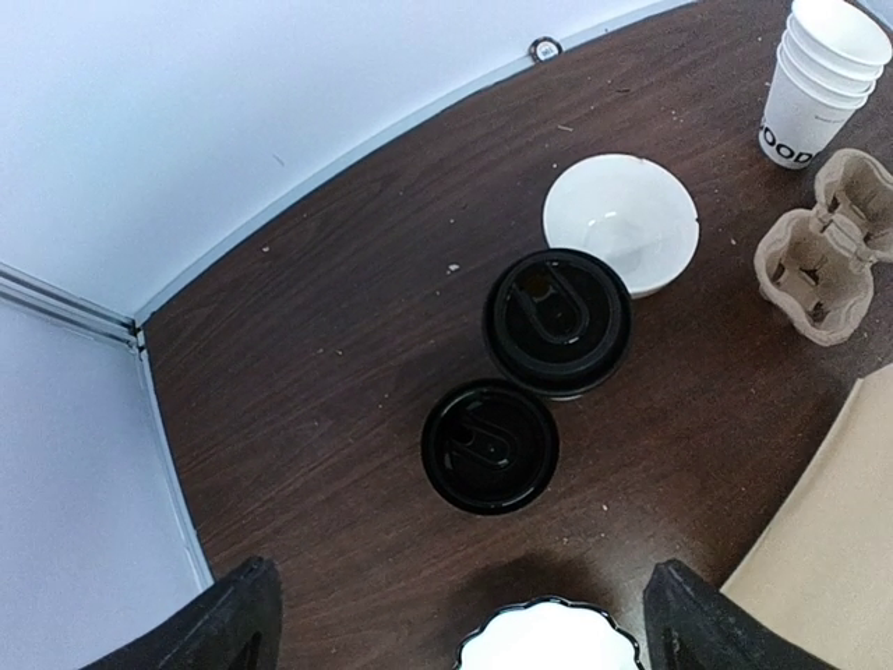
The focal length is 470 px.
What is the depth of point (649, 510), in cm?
32.3
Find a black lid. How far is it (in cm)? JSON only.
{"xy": [491, 433], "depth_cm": 31.5}
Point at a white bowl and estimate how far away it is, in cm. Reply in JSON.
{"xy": [616, 208], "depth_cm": 36.1}
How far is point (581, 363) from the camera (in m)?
0.244
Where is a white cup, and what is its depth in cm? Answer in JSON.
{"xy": [801, 119], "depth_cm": 29.2}
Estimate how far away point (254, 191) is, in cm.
47.5
